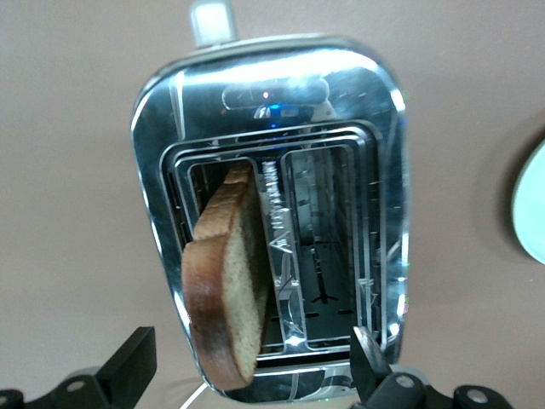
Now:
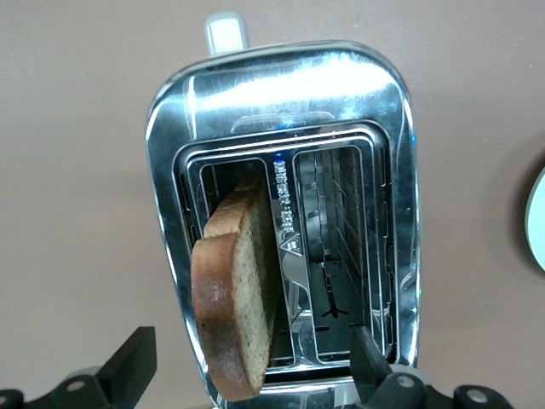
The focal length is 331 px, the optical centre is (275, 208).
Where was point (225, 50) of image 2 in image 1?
[211, 39]
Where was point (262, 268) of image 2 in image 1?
[253, 260]
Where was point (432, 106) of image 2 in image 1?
[425, 89]
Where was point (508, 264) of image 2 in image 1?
[493, 244]
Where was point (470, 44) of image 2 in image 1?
[467, 23]
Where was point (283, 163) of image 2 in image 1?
[272, 163]
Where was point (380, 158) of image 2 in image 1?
[369, 158]
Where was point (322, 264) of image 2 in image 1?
[312, 250]
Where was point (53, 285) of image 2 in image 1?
[46, 268]
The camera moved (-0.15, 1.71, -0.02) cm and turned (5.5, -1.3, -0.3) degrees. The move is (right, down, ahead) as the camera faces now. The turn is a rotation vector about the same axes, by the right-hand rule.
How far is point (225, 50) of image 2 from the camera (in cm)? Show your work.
Match in image 1: (211, 39)
Lens distortion: small
Without the rotation = (211, 39) rotated by (-5.5, 1.3, 0.3) degrees = (222, 78)
Parallax in y = 78 - 50 = 28 px
Pixels from centre = 78 - 208 = -130 px
Depth = (focal length * move down - pixels from centre * move ahead) / parallax = (331 * 1.71 - (-130) * (-0.02)) / 28 = (566.01 - 2.6) / 28 = 563.41 / 28 = 20.1 cm
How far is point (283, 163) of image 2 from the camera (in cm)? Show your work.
Match in image 1: (272, 163)
Lens distortion: small
Without the rotation = (272, 163) rotated by (-5.5, 1.3, 0.3) degrees = (280, 195)
Parallax in y = 195 - 163 = 32 px
Pixels from centre = 195 - 208 = -13 px
Depth = (focal length * move down - pixels from centre * move ahead) / parallax = (331 * 1.71 - (-13) * (-0.02)) / 32 = (566.01 - 0.26) / 32 = 565.75 / 32 = 17.7 cm
